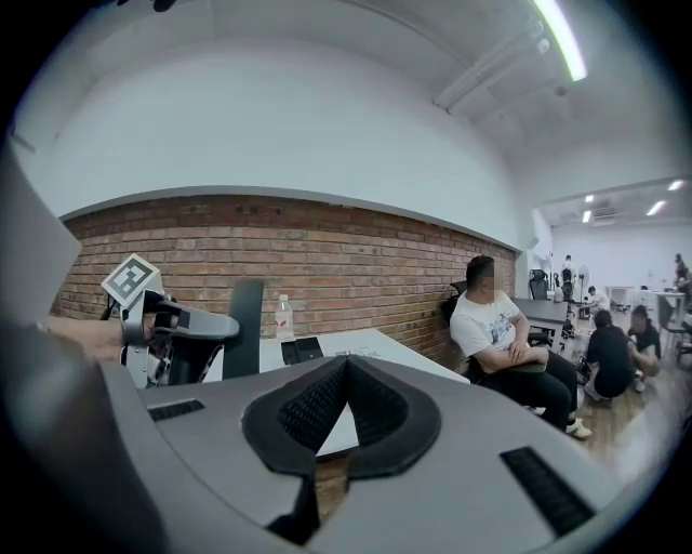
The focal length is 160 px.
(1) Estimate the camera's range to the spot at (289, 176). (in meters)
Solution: roughly 0.638 m
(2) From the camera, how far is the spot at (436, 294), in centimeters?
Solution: roughly 112.5 cm
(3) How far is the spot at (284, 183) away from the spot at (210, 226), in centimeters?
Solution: roughly 42.5 cm
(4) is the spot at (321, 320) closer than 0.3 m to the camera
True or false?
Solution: false
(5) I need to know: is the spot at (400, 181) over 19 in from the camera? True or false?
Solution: true
